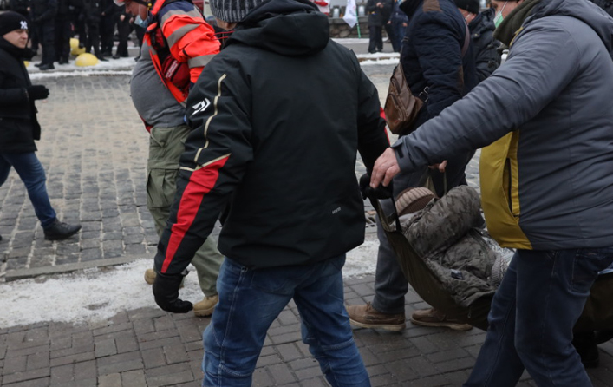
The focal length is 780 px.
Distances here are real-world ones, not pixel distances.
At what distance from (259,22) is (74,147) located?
735cm

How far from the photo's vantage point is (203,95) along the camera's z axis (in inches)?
110

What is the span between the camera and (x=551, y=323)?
293cm

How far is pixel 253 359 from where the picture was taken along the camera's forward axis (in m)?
3.07

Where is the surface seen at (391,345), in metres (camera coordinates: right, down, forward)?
(0.49, 0.86, 4.45)

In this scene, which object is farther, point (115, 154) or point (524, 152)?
point (115, 154)

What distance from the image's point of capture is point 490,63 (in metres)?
5.05

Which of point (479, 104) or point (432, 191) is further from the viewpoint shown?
point (432, 191)

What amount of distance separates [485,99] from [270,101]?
2.48 ft

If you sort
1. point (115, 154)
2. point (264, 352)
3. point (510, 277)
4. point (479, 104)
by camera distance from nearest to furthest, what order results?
1. point (479, 104)
2. point (510, 277)
3. point (264, 352)
4. point (115, 154)

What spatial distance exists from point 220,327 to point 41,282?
3.01 metres

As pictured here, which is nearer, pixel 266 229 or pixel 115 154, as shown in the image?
pixel 266 229

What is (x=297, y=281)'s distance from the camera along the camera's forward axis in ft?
9.88

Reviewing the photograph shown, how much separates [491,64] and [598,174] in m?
2.37

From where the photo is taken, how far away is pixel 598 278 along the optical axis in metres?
3.33

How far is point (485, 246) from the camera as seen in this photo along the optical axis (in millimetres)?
4425

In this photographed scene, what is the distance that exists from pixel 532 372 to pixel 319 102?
4.40ft

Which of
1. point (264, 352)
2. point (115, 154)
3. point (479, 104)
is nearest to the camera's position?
point (479, 104)

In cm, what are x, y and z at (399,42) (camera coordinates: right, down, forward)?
(224, -366, 1867)

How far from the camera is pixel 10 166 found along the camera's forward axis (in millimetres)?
6711

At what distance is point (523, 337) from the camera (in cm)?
302

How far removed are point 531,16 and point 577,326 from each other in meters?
1.45

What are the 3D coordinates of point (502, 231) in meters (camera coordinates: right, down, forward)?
(0.76, 0.15, 2.99)
